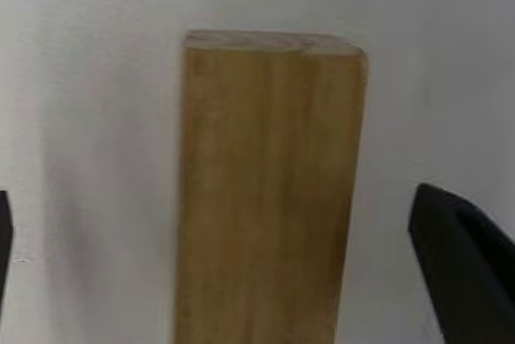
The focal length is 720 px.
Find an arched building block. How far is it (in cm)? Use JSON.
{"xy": [268, 214], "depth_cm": 11.8}
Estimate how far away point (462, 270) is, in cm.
10.3
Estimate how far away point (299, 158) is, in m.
0.115
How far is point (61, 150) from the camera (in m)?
0.144
